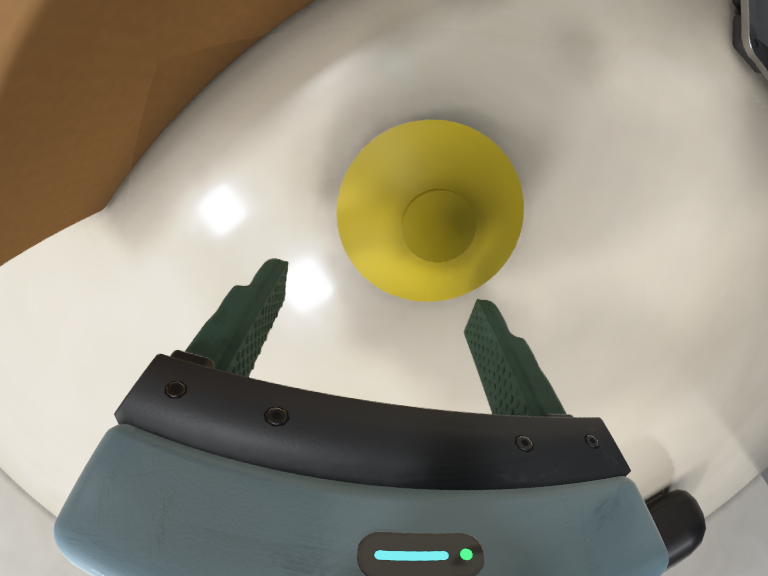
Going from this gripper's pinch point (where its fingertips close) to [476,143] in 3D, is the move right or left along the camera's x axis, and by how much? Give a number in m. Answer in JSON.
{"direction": "right", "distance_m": 0.045}

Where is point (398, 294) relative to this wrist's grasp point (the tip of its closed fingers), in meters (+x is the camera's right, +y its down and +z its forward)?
(0.009, -0.001, 0.028)

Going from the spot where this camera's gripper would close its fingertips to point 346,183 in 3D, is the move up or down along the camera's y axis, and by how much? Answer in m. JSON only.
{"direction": "up", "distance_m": 0.054}

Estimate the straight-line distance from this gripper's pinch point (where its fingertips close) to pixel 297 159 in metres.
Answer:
0.096

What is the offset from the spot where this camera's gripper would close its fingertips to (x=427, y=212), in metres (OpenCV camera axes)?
(0.020, -0.038, -0.010)

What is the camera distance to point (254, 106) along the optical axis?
0.162 m

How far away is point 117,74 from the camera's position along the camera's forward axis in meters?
0.079

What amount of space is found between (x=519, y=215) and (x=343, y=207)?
0.293ft

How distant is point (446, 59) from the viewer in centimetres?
15.2

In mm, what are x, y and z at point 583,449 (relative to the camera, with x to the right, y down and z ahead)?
(46, 37, 61)

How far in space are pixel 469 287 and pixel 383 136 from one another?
9.1 cm

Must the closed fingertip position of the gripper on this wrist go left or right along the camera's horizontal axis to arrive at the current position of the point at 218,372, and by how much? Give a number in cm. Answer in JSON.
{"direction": "left", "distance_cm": 3.2}

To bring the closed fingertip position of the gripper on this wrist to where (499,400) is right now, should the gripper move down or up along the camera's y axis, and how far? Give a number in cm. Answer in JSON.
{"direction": "down", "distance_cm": 3.5}

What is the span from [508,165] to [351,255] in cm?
9.1

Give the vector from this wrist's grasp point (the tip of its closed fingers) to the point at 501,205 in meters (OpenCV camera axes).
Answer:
(0.059, -0.045, 0.001)

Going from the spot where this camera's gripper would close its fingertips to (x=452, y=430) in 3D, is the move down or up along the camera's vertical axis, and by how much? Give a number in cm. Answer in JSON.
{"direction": "down", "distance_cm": 2.4}

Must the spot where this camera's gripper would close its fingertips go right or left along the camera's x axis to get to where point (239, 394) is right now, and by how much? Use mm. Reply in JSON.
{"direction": "left", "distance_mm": 26}

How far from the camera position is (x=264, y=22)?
0.124 m

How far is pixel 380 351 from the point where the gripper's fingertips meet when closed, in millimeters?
98

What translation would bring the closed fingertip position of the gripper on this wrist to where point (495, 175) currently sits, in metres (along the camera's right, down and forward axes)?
(0.055, -0.059, -0.005)
